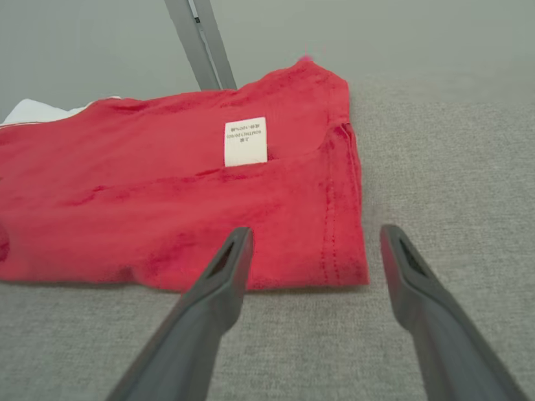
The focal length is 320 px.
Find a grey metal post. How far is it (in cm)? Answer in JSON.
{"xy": [192, 32], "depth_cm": 59.1}
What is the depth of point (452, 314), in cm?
7.1
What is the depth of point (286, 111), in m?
0.260
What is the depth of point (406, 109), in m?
0.250
